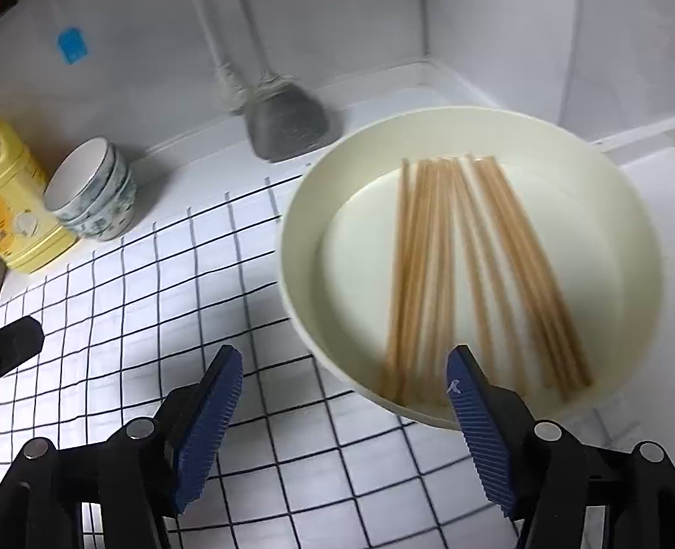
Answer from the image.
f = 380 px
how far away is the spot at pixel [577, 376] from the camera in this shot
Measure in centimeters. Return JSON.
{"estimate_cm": 22.0}
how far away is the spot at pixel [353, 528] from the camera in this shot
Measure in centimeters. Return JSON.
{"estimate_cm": 21.6}
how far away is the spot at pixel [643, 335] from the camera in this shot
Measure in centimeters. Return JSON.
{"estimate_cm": 18.4}
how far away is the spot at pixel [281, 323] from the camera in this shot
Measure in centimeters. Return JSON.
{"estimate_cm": 32.0}
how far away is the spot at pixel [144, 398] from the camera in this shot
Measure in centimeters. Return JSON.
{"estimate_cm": 30.0}
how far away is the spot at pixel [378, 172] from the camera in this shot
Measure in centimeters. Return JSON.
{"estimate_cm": 36.0}
